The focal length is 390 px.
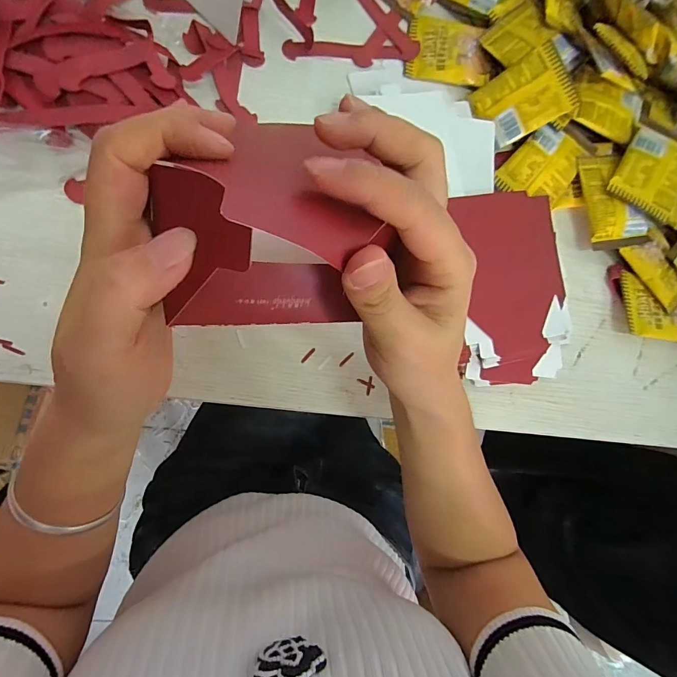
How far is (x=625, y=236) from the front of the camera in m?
0.420

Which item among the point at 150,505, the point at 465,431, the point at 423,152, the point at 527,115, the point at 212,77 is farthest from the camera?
the point at 150,505

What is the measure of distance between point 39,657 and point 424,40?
0.576m

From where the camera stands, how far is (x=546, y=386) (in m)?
0.387

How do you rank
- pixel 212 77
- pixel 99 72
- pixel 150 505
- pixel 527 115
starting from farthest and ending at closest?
1. pixel 150 505
2. pixel 527 115
3. pixel 212 77
4. pixel 99 72

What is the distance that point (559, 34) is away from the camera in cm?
41.3

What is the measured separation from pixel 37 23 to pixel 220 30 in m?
0.146

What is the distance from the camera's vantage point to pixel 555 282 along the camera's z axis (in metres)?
0.404

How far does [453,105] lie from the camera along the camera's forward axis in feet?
1.332

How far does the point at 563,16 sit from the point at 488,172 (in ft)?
0.564

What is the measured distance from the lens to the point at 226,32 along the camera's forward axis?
35.8 centimetres

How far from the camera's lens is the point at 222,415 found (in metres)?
0.454

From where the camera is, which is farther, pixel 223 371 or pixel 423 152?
pixel 223 371

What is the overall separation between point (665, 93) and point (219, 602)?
64.6 cm

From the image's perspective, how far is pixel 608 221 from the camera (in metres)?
0.407

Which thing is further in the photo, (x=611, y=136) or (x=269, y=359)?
(x=611, y=136)

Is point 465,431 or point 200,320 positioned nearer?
point 200,320

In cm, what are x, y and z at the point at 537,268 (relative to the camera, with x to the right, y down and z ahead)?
(19.0, -6.5, 39.2)

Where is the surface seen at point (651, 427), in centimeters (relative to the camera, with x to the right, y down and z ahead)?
(31.3, 9.2, 40.9)

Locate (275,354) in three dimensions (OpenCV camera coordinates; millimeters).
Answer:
(-56, 15, 332)

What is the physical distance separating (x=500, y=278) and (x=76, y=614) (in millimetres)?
436

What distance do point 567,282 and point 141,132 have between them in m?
0.413

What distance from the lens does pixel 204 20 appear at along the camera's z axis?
365 millimetres
